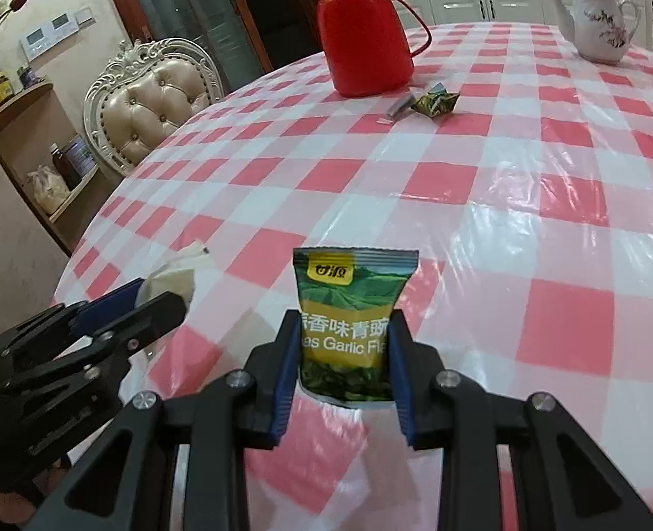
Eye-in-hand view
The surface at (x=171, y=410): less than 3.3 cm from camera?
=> no
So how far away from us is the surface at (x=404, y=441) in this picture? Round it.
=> 13 cm
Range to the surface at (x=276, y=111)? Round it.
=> 50 cm
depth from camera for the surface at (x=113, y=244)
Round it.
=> 39 cm
